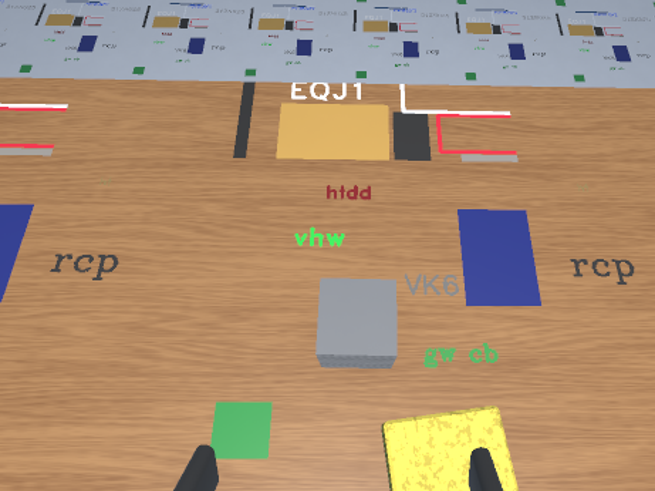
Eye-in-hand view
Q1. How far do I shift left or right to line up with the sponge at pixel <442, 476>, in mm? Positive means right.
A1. 47

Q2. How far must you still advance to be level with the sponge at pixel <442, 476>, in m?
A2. 0.074

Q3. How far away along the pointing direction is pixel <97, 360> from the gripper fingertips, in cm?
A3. 12.9

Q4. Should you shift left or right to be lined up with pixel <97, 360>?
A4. left

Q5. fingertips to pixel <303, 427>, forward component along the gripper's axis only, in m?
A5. 0.107

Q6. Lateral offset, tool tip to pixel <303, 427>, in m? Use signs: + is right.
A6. -0.033

